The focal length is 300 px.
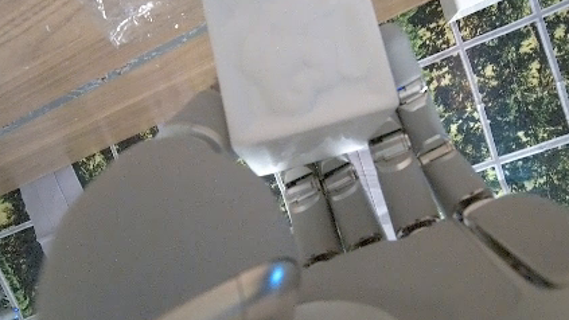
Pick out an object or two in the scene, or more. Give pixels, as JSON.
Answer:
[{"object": "small box", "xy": [296, 59]}]

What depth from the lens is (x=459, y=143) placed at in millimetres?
501

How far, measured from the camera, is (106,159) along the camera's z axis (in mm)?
722

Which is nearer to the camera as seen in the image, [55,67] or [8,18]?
[8,18]

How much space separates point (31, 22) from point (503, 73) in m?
0.60

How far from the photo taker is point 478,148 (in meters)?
0.49

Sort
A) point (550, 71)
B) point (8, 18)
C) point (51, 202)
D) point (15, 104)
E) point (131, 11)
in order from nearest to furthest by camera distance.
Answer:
1. point (8, 18)
2. point (131, 11)
3. point (15, 104)
4. point (550, 71)
5. point (51, 202)

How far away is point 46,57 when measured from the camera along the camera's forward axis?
295 millimetres

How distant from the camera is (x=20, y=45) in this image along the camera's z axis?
266 mm

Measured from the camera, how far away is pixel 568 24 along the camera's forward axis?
43.3 cm

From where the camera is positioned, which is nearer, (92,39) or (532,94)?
(92,39)

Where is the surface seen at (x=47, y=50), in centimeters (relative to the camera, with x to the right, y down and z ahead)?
(-19.3, -8.3, 28.5)

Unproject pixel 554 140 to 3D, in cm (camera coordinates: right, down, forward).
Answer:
(46.3, -3.1, 45.0)

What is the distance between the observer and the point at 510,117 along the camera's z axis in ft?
1.54

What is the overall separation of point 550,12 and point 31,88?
2.342 ft

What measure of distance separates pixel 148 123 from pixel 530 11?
714 mm

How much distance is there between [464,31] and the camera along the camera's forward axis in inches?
19.25

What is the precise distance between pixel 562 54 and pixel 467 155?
0.696ft
